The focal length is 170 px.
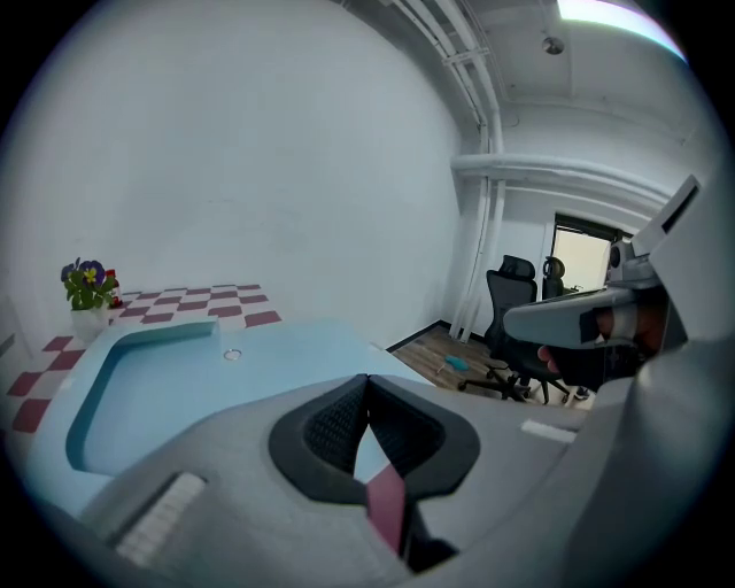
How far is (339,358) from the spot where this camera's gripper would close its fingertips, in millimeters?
185

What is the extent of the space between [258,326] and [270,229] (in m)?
0.464

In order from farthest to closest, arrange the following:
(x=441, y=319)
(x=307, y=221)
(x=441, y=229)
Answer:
(x=441, y=319) > (x=441, y=229) > (x=307, y=221)

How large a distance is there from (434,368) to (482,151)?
7.417 ft

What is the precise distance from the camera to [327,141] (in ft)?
2.104

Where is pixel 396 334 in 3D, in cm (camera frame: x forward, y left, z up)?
(154.9, -29.0, -36.3)

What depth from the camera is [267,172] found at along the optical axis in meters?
0.533

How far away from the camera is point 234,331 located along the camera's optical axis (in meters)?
0.288

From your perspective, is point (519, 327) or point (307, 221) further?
point (307, 221)

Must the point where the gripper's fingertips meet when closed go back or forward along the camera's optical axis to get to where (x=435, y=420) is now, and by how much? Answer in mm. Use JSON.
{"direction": "back", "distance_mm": 57}

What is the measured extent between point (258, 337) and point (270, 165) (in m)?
0.648

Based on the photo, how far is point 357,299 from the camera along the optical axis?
3.501 ft

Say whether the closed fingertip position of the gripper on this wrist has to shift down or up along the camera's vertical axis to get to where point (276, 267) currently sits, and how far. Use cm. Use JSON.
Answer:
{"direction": "up", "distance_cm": 17.1}

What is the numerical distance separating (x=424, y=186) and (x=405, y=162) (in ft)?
0.952

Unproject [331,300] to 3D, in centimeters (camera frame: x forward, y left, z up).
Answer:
(92.8, 18.2, -2.8)

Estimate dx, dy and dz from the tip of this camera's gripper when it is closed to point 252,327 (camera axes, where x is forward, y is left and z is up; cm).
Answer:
(20.6, 23.8, -1.4)

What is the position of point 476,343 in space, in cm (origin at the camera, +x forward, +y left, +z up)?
(186.4, -134.9, -59.5)

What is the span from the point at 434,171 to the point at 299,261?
1400 millimetres

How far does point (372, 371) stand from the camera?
26.2cm

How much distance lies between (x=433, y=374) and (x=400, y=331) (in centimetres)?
48.2

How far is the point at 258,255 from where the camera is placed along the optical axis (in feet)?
2.014

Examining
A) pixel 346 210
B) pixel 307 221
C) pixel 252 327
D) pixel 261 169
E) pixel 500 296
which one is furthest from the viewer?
pixel 500 296

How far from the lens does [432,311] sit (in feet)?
6.478

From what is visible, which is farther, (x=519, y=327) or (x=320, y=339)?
(x=320, y=339)

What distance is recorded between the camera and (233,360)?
21.8 centimetres

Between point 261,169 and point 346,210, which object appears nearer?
point 261,169

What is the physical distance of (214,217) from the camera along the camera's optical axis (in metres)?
0.462
